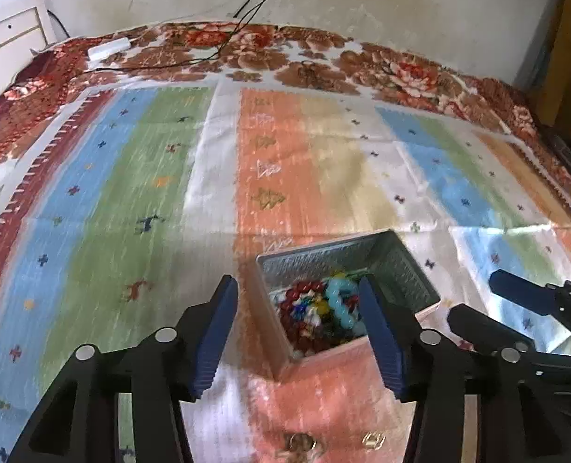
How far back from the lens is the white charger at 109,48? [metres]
0.627 metres.
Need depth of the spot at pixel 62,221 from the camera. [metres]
0.279 metres.
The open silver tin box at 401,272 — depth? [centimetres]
26.2 centimetres.
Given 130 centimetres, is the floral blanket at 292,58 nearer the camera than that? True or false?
True.
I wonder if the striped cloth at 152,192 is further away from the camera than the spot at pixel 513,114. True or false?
False.
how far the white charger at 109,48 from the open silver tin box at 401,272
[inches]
38.1 inches.
